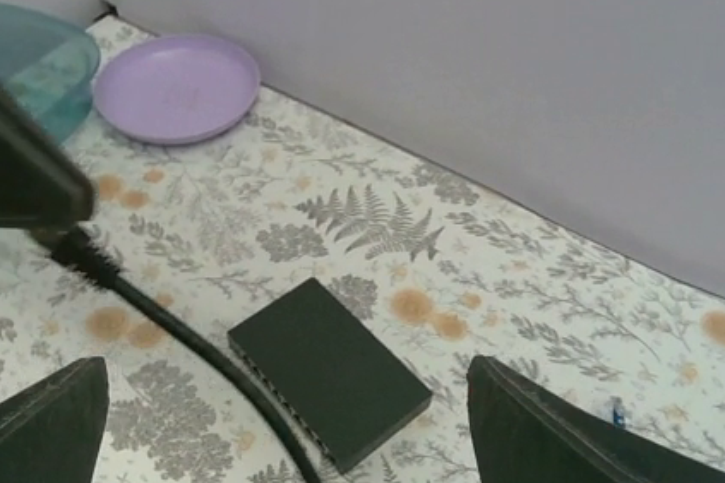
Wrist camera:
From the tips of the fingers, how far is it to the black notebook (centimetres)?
42.3
